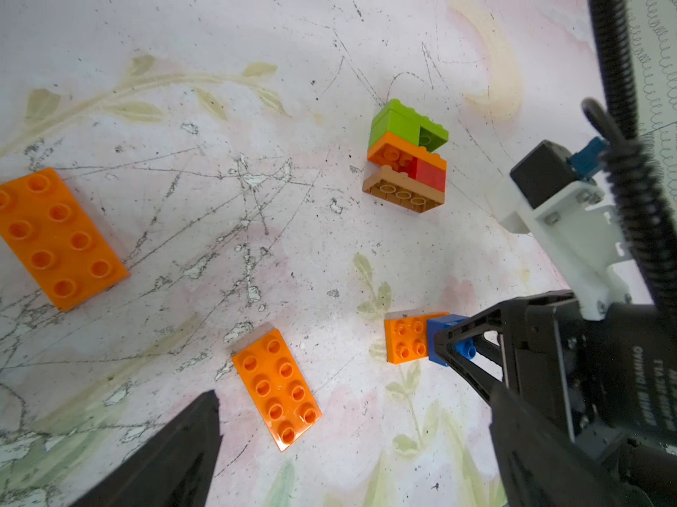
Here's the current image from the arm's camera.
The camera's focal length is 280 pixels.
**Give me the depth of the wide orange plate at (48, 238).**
The range from the camera to the wide orange plate at (48, 238) is 15.4 centimeters.

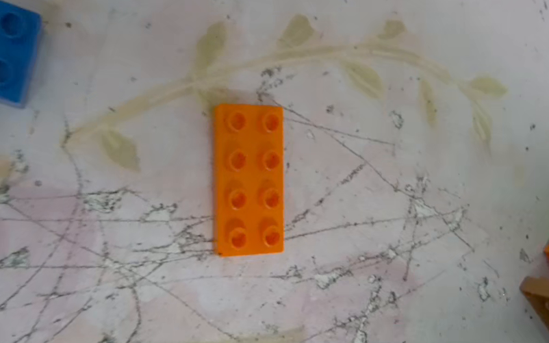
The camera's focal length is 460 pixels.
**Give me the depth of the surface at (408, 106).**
The range from the camera to the surface at (408, 106) is 25.4 centimeters.

